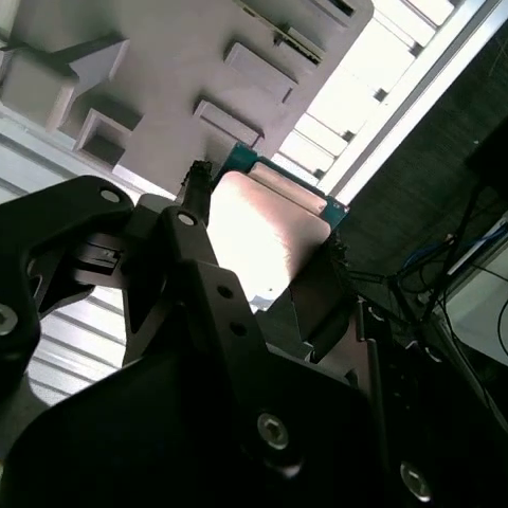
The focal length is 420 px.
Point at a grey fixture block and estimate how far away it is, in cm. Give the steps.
Location: (239, 58)
Edges: (230, 49), (289, 94)
Size in the image = √((289 − 230)² + (94 − 49)²) = 74 px
True size ≈ 5.4 cm
Depth = focal length × true size / size in the image = 420 × 5.4 / 74 = 30.6 cm
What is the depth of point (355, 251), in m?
1.396
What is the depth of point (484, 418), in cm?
9.2
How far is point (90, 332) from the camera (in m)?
0.473
